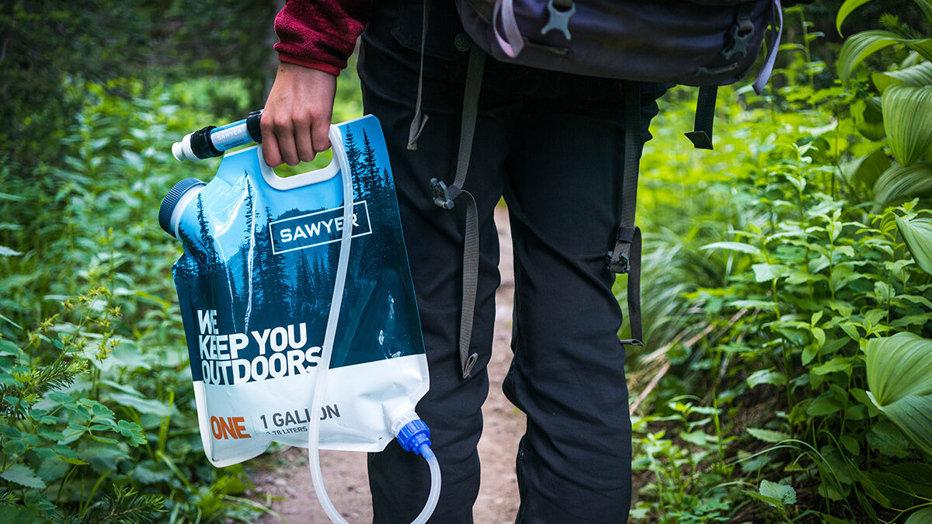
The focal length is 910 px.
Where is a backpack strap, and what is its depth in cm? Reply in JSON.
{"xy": [472, 213], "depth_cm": 108.0}
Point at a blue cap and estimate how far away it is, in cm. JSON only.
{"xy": [173, 202], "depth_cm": 111.3}
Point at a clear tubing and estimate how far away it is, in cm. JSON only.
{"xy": [325, 364], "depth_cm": 108.2}
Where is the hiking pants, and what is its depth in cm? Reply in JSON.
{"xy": [553, 281], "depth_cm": 110.9}
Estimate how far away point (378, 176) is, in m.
1.09
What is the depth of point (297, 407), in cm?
108.8
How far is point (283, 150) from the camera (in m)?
1.07
